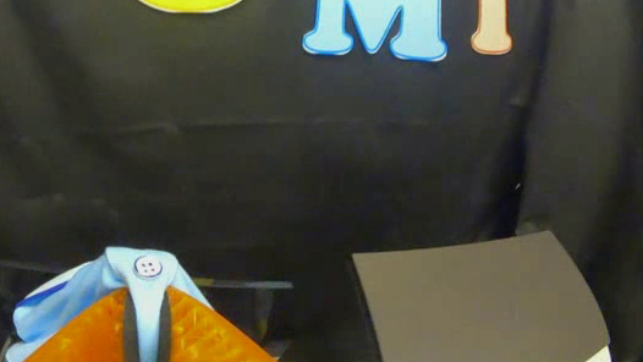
Taking depth into account, the spot at pixel (333,144) and the spot at pixel (20,246) are 84.0 centimetres apart.
Between the spot at pixel (333,144) and the spot at pixel (99,58), the one lying at greater depth is the spot at pixel (333,144).
The range from the camera to the spot at pixel (159,143) is 83.9 centimetres.
The camera is separated from the spot at pixel (18,204) by 72.3 centimetres.
The Euclidean distance from the spot at pixel (159,143) to the spot at pixel (18,149) measures 32.3 centimetres.
